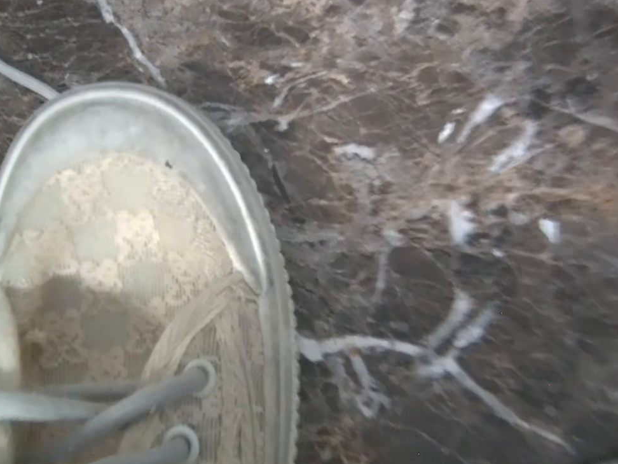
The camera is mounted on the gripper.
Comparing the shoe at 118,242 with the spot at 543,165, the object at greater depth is the spot at 543,165.
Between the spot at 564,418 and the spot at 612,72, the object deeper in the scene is the spot at 612,72.
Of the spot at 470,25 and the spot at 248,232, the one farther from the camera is the spot at 470,25.
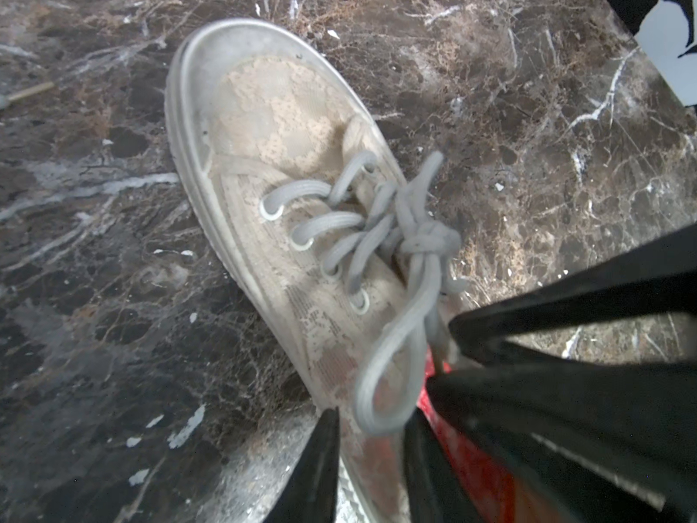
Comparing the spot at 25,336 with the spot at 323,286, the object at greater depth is the spot at 25,336.
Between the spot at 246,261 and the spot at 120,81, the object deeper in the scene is the spot at 120,81.
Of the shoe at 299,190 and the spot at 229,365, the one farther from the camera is the spot at 229,365.
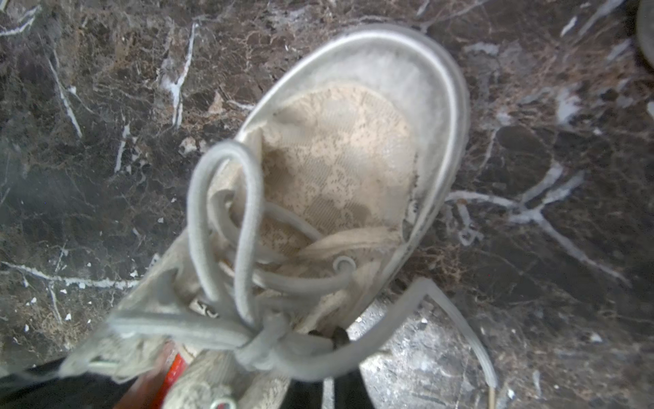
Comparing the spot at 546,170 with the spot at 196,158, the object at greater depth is the spot at 196,158.
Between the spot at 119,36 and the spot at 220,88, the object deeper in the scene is the spot at 119,36.
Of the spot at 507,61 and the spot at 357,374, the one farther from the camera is the spot at 507,61.
